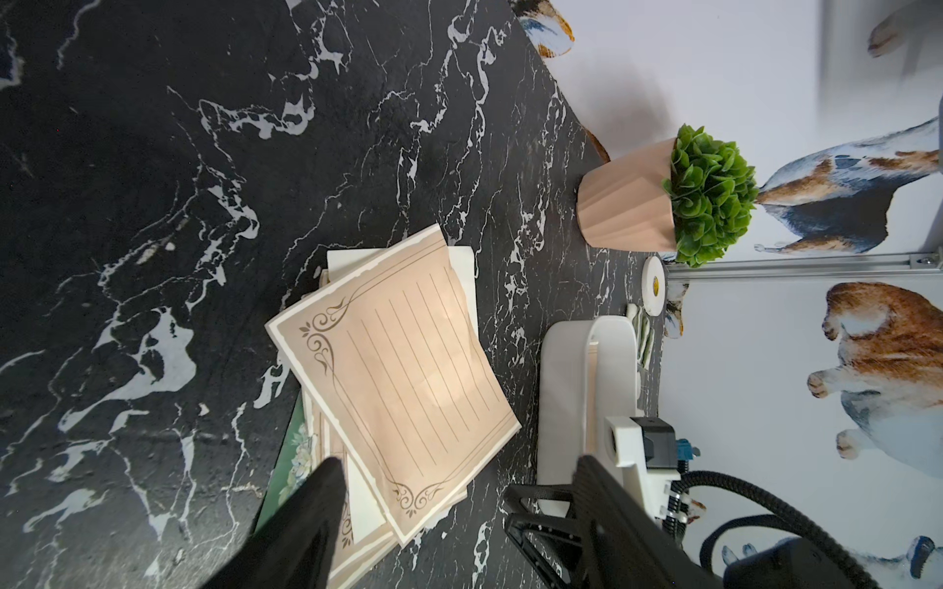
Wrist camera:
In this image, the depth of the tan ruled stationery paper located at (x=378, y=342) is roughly 8.6 inches.
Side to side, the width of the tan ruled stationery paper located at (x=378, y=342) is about 4.9 inches.
